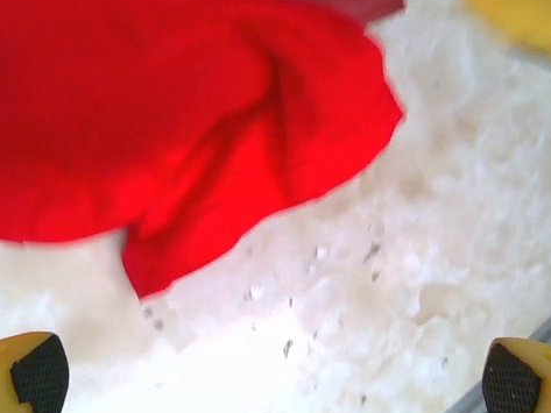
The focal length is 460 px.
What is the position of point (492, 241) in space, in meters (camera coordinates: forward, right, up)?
(0.343, 0.162, -0.026)

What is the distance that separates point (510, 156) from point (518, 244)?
69 millimetres

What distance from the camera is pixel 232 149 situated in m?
0.209

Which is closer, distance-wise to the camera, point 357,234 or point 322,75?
point 322,75

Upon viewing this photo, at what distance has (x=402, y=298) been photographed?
0.989ft

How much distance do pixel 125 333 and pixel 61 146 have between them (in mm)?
93

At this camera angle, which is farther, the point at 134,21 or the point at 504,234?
the point at 504,234

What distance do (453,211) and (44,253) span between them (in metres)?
0.260

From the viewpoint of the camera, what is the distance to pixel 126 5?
8.27 inches

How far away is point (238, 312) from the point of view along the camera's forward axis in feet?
0.814

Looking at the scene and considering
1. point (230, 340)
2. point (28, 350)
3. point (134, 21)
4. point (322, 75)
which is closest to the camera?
point (28, 350)

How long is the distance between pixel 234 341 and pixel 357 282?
0.085 metres

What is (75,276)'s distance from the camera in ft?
0.689

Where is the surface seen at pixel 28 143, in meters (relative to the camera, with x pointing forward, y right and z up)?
(0.190, -0.104, 0.026)

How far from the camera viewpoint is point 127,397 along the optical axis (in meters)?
0.221

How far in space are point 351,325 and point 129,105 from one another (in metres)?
0.180

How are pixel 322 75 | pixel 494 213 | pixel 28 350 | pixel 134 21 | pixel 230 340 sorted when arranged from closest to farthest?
pixel 28 350
pixel 322 75
pixel 134 21
pixel 230 340
pixel 494 213

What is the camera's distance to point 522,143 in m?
0.362

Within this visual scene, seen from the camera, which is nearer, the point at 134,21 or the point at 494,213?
the point at 134,21

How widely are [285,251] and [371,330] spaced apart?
7.9cm

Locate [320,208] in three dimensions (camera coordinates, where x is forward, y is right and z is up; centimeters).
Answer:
(27.3, 2.7, -0.1)

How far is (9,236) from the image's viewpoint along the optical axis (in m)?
0.188

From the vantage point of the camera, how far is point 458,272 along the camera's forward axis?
32.6cm
